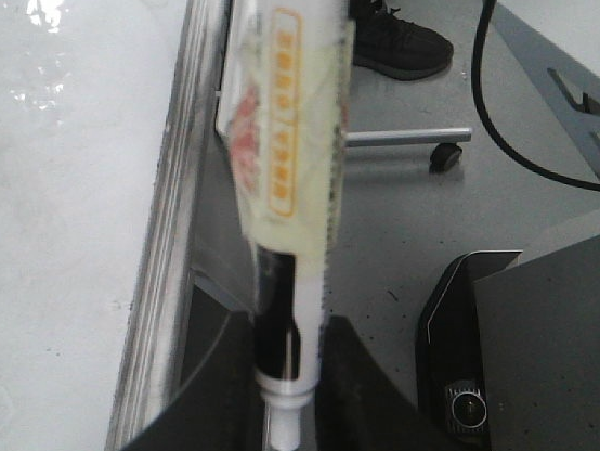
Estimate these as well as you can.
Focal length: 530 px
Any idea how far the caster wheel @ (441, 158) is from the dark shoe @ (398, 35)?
roughly 31.2 cm
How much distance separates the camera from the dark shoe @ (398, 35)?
roughly 119.6 cm
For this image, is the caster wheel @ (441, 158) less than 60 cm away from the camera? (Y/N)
N
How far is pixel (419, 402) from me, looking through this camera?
roughly 95.1 cm
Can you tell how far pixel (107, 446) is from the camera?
roughly 20.5 cm
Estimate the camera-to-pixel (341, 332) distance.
roughly 10.5 cm
